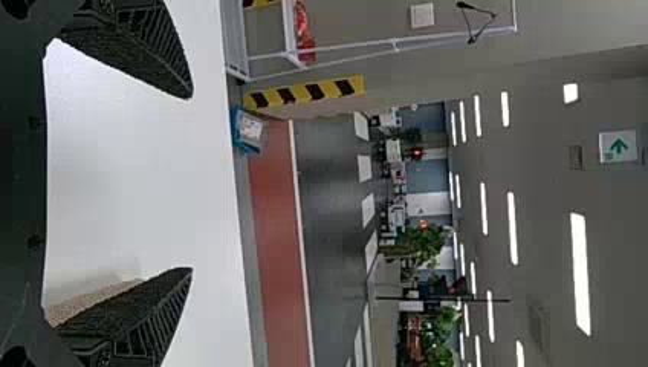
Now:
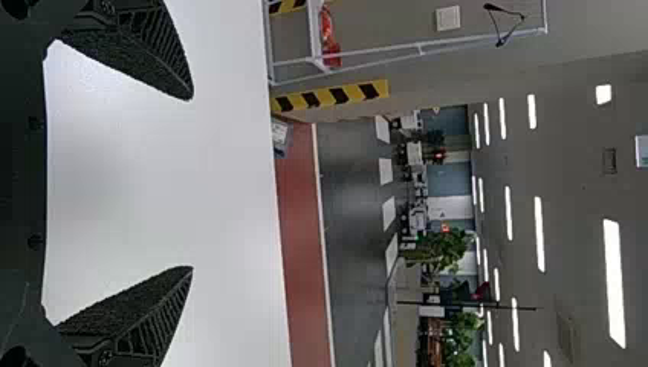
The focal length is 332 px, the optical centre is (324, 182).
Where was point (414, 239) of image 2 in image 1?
[394, 235]
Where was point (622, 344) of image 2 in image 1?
[587, 332]
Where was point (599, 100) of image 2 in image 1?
[567, 98]
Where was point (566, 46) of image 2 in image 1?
[535, 45]
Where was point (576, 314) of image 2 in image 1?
[547, 304]
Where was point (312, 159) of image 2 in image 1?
[289, 156]
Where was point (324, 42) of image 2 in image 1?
[299, 36]
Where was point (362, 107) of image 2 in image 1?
[338, 104]
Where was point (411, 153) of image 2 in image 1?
[390, 150]
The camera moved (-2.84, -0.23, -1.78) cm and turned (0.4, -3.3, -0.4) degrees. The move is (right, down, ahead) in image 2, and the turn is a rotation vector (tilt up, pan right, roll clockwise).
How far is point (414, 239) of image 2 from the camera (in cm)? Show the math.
Match in image 1: (394, 235)
Lens distortion: small
Corrected for the turn = (394, 235) rotated by (-0.4, 3.3, 0.4) degrees = (414, 239)
Disparity in x = 414 - 414 = 0 px, too small to triangulate
Estimated depth: about 927.8 cm
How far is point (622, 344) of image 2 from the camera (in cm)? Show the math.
Match in image 1: (587, 332)
Lens distortion: small
Corrected for the turn = (587, 332) rotated by (-0.4, 3.3, 0.4) degrees = (619, 344)
Disparity in x = 619 - 622 = -3 px, too small to triangulate
Estimated depth: about 321.4 cm
